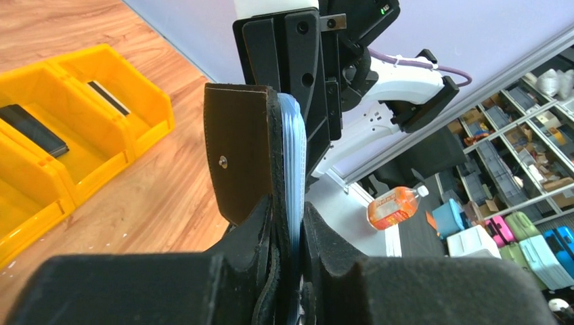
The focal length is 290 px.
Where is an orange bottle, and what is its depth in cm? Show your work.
Location: (393, 206)
Endpoints: (368, 219), (427, 190)
Apparent size = sqrt((427 - 368)^2 + (219 - 190)^2) = 66 px
Actual size: about 20.6 cm
Distance = focal length * actual size / apparent size = 290 * 20.6 / 66 = 90.5 cm
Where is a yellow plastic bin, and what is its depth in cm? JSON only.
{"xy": [96, 64], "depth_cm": 51.0}
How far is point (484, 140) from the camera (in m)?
4.75
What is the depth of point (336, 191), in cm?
94.3
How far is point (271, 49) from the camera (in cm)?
19.0
